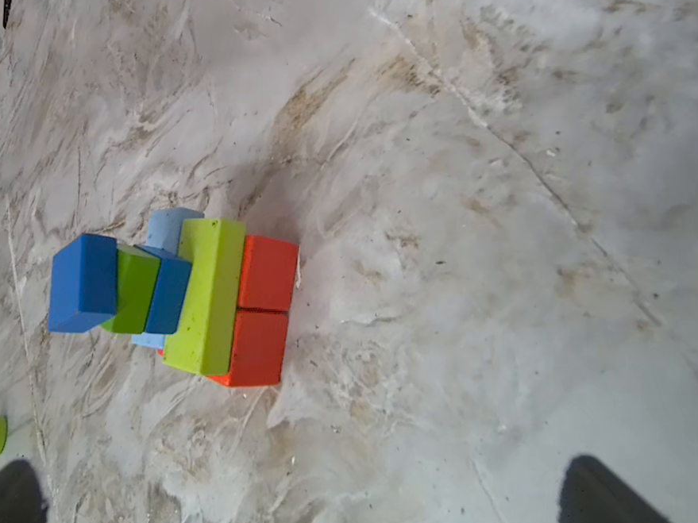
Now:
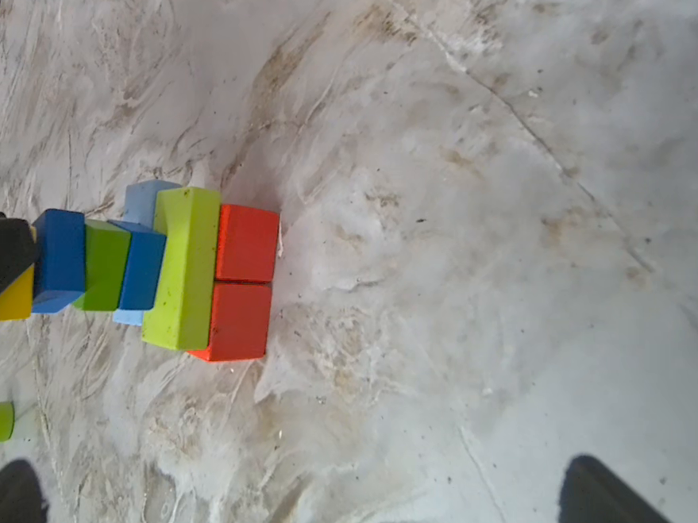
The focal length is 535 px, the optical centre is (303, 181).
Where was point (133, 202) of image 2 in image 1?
[157, 228]
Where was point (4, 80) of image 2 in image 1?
[9, 92]
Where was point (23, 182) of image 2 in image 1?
[26, 195]
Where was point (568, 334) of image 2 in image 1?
[580, 378]
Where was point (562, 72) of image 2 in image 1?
[579, 135]
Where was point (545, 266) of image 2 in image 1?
[560, 313]
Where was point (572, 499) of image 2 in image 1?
on the gripper
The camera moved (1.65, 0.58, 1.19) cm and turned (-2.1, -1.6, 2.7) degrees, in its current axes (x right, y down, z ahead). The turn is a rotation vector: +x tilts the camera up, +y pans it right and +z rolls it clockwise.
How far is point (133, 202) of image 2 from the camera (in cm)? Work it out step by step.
In image 1: (157, 228)
Lens distortion: small
Without the rotation = (157, 228) rotated by (2.1, 1.6, -2.7) degrees = (175, 214)
Shift in x = 175 − 133 = 42 px
Pixels from centre = 175 − 303 = -128 px
Depth = (focal length × move right − pixels from centre × move ahead) / shift = (535 × 1.65 − (-128) × 1.19) / 42 = (882.75 − (-152.32)) / 42 = 1035.07 / 42 = 24.6 cm
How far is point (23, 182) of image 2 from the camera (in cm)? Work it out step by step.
In image 1: (26, 195)
Lens distortion: small
Without the rotation = (26, 195) rotated by (2.1, 1.6, -2.7) degrees = (45, 188)
Shift in x = 45 − 23 = 22 px
Pixels from centre = 45 − 303 = -258 px
Depth = (focal length × move right − pixels from centre × move ahead) / shift = (535 × 1.65 − (-258) × 1.19) / 22 = (882.75 − (-307.02)) / 22 = 1189.77 / 22 = 54.1 cm
